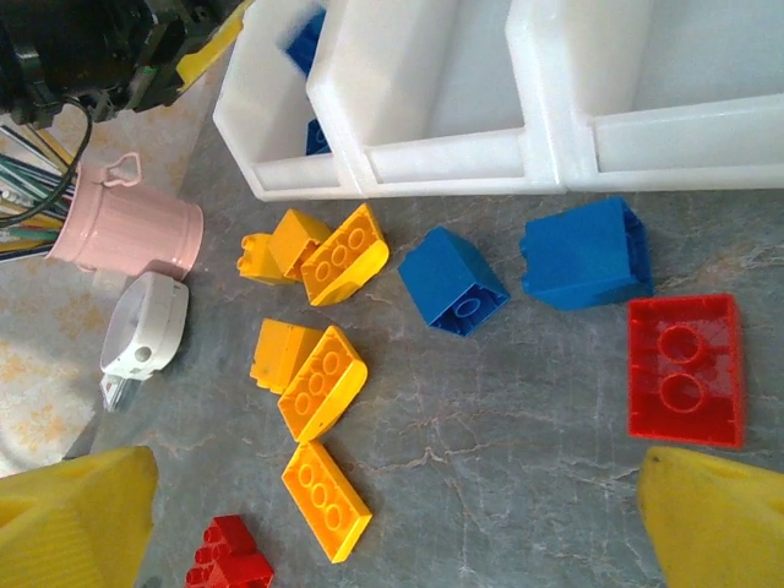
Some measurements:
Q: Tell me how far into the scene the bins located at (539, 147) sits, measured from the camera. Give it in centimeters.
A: The camera is 18.9cm from the bins located at (539, 147).
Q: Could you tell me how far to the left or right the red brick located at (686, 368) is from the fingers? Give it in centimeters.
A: 9.6cm to the right to line up with the red brick located at (686, 368).
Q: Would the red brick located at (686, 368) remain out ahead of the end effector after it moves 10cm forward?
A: no
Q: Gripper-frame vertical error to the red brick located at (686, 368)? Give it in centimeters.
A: For the arm to point straight at the red brick located at (686, 368), its up/down shift in the gripper's frame is 2.0cm down.
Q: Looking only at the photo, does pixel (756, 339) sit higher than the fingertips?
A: Yes.
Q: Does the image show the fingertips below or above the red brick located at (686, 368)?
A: In the image, the fingertips are below the red brick located at (686, 368).
